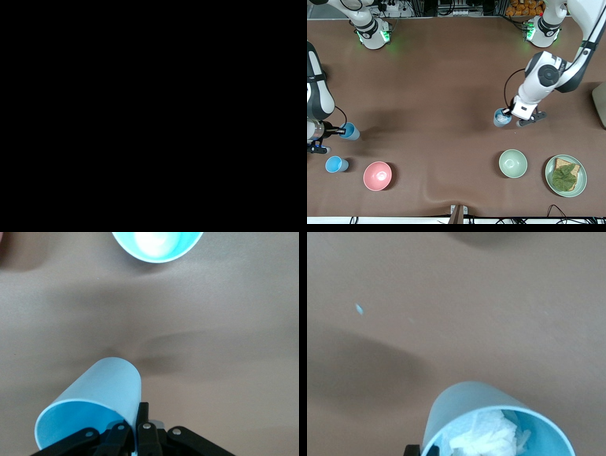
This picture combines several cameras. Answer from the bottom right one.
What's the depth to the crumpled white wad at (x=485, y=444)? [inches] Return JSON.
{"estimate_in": 6.9}
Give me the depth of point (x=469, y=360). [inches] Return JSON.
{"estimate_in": 12.0}
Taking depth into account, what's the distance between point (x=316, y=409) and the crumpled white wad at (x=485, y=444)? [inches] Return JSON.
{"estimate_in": 7.4}
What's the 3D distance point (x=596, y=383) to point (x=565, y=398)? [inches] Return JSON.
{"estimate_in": 1.5}
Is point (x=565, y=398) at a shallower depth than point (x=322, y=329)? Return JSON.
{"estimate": false}
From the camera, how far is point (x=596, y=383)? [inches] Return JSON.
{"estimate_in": 13.0}
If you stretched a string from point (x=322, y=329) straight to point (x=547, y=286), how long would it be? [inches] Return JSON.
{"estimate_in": 8.7}
